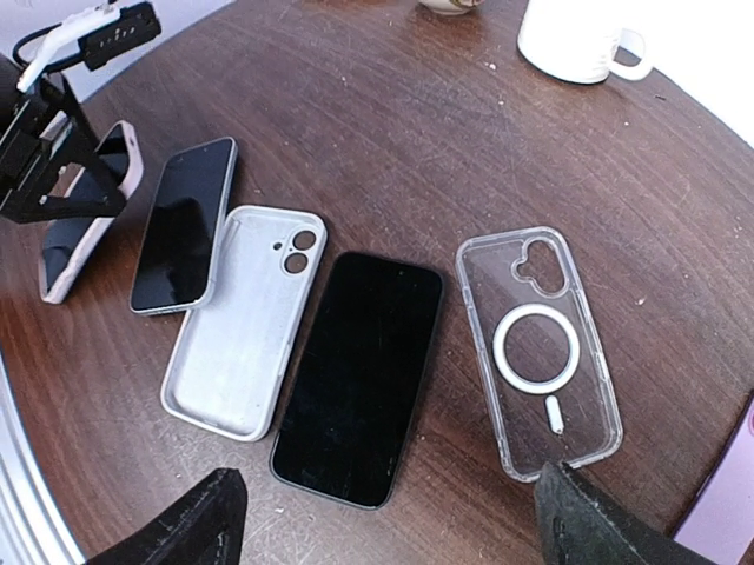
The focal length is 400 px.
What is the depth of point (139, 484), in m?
0.203
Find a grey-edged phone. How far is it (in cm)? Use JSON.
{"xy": [184, 224], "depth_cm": 26.3}
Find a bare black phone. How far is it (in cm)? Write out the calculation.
Position in the image: (361, 378)
Endpoints: (302, 360), (417, 394)
Apparent span = √((417 - 302)² + (394 - 360)²) = 120 px
Real span ≈ 6.9 cm
Distance = focal length × real span / apparent span = 400 × 6.9 / 120 = 23.0 cm
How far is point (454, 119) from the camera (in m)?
0.307
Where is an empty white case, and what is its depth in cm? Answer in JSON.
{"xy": [242, 318], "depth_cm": 24.3}
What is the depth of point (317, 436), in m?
0.210
